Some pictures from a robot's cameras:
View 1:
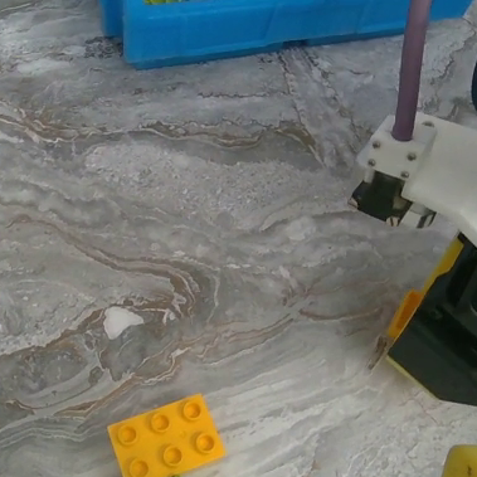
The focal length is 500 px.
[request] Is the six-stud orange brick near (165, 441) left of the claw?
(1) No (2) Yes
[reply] 2
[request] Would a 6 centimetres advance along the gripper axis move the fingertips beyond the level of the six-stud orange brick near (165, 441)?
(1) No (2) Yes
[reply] 1
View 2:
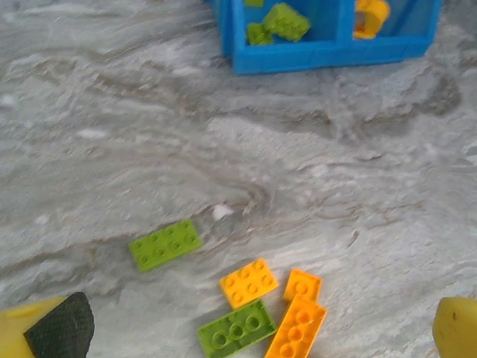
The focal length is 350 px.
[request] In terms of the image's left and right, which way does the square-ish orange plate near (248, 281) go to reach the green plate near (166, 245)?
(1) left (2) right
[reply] 1
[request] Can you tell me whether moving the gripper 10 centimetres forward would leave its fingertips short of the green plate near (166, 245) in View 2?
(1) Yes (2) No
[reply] 1
